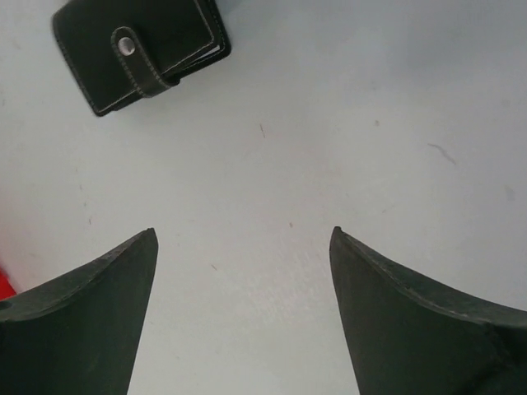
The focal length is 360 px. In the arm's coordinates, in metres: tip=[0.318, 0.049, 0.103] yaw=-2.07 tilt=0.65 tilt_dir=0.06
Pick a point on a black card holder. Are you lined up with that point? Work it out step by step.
Black card holder: pixel (134, 43)
Spot straight below the gripper: (295, 178)
Error right in the picture ≈ -0.089 m
Error up in the picture ≈ 0.080 m
Picture right, in the arm's axes = (cos(yaw), sin(yaw)) = (cos(-2.07), sin(-2.07)) = (-0.479, -0.878)
Picture up, in the arm's axes = (-sin(yaw), cos(yaw)) = (0.878, -0.479)
Move = error right × picture right + error up × picture up = -0.089 × (-0.479, -0.878) + 0.080 × (0.878, -0.479) = (0.113, 0.040) m
New position = tip + move = (0.318, 0.049) + (0.113, 0.040) = (0.431, 0.089) m
Length of the move = √(0.113² + 0.040²) = 0.120 m
Lined up (within 0.02 m)? 0.120 ≥ 0.02, so no
